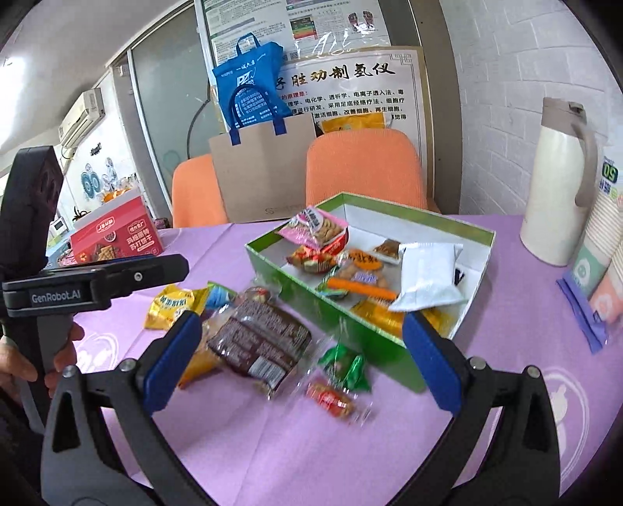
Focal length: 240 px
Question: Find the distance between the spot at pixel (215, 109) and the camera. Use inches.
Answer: 39.3

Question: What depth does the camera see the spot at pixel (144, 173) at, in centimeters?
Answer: 136.0

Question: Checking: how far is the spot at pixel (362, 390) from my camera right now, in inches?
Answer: 7.1

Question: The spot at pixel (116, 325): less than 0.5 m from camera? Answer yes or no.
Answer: Yes

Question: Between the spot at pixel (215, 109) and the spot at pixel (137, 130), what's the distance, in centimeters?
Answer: 70.1

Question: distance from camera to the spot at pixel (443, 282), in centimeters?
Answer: 18.8

